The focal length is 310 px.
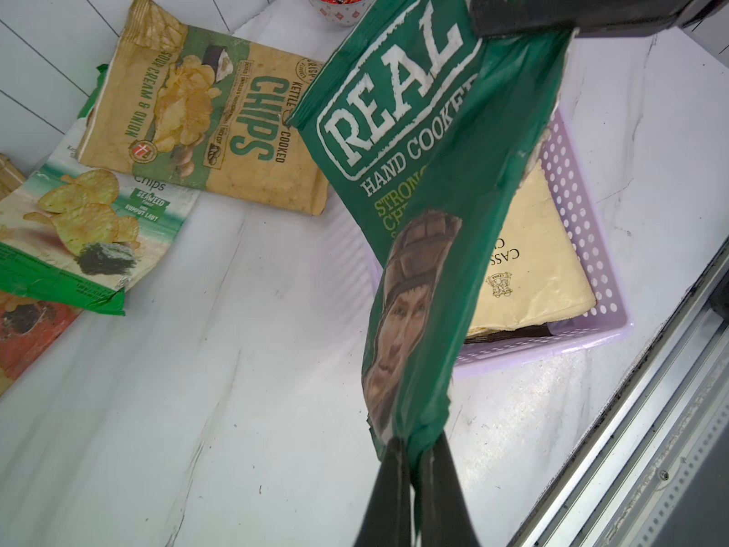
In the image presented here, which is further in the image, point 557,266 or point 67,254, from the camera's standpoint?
point 67,254

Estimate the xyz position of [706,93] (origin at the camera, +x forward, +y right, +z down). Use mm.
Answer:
(421, 525, -260)

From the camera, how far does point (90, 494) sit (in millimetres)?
349

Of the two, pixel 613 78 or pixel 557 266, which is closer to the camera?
pixel 557 266

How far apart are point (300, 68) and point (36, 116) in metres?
0.304

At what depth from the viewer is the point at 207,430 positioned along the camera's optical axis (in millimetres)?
356

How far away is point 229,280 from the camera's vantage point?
15.28 inches

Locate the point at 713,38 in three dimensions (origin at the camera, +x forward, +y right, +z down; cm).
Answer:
(43.9, 56.1, -35.5)

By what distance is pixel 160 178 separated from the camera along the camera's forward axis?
0.389 m

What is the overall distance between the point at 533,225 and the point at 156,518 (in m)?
0.500

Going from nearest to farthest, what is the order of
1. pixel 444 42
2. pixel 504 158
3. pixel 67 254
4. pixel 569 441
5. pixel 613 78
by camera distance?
1. pixel 504 158
2. pixel 444 42
3. pixel 569 441
4. pixel 67 254
5. pixel 613 78

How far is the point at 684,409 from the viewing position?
0.340 meters

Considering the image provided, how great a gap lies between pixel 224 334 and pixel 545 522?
16.40 inches

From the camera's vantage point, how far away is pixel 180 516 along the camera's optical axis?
34.1 centimetres

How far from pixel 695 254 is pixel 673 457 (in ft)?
0.819

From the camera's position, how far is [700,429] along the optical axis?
13.15 inches

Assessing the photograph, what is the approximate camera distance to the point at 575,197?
318mm

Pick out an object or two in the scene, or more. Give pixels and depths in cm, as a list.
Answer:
- tan sour-cream CHIPS bag [211,124]: 39.7 cm
- green-white seaweed bag [77,222]: 39.1 cm
